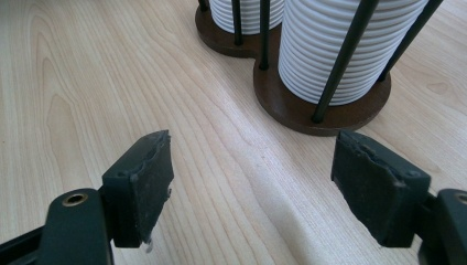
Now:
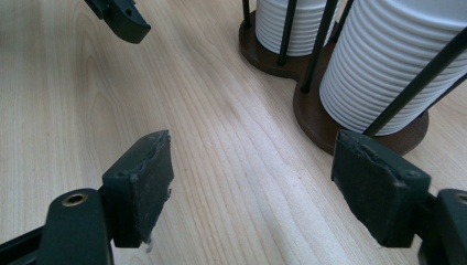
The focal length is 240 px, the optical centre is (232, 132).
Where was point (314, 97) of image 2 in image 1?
[273, 73]
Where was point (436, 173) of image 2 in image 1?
[402, 137]
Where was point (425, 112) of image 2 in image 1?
[386, 75]
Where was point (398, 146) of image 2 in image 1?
[361, 113]
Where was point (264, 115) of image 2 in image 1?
[225, 98]
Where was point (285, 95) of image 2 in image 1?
[246, 75]
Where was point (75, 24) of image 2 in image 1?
[29, 27]
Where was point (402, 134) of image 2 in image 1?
[364, 100]
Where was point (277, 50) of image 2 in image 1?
[232, 29]
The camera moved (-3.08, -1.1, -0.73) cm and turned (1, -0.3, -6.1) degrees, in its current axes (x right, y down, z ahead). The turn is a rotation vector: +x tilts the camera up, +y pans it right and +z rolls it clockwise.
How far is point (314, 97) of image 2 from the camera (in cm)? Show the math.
In image 1: (273, 73)
Lens distortion: small
With the camera's turn undone = (273, 73) rotated by (-1, 0.3, 6.1) degrees = (280, 82)
Parallax in x = 280 - 314 = -34 px
Pixels from centre = 280 - 232 = 48 px
Depth = (focal length × move right - pixels from centre × move ahead) / parallax = (240 × (-3.08) - 48 × (-0.73)) / (-34) = (-739.2 - (-35.04)) / (-34) = -704.16 / (-34) = 20.7 cm
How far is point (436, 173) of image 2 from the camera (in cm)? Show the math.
In image 1: (402, 137)
Lens distortion: small
With the camera's turn undone = (402, 137) rotated by (-1, 0.3, 6.1) degrees = (402, 159)
Parallax in x = 402 - 436 = -34 px
Pixels from centre = 402 - 232 = 170 px
Depth = (focal length × move right - pixels from centre × move ahead) / parallax = (240 × (-3.08) - 170 × (-0.73)) / (-34) = (-739.2 - (-124.1)) / (-34) = -615.1 / (-34) = 18.1 cm
